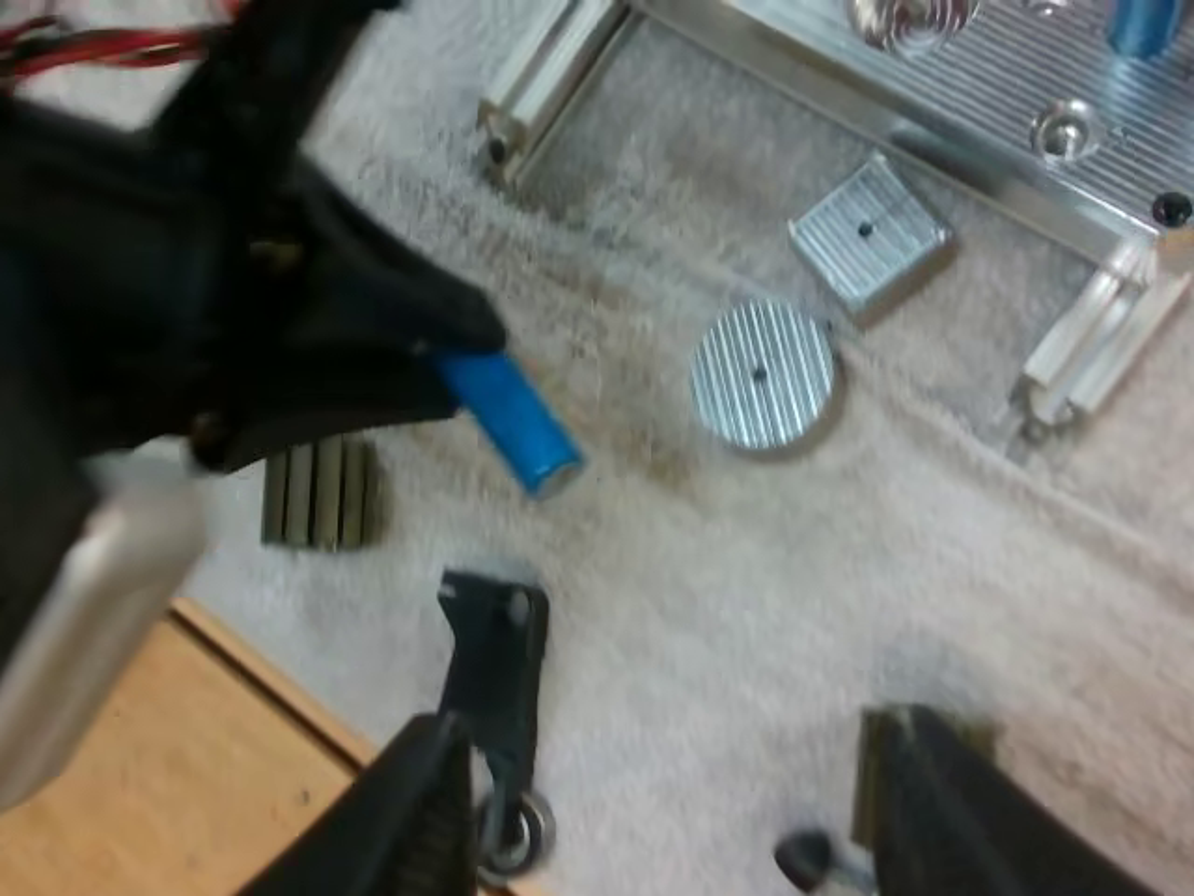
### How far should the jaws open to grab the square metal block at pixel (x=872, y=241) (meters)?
around 0.039 meters

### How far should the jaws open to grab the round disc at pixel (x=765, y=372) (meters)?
around 0.048 meters

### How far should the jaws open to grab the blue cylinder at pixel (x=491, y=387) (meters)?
around 0.016 meters

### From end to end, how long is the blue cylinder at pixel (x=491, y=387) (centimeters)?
around 4.3 centimeters

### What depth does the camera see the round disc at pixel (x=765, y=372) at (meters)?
around 0.378 meters

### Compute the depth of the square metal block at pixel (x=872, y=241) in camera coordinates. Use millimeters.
around 374 millimeters

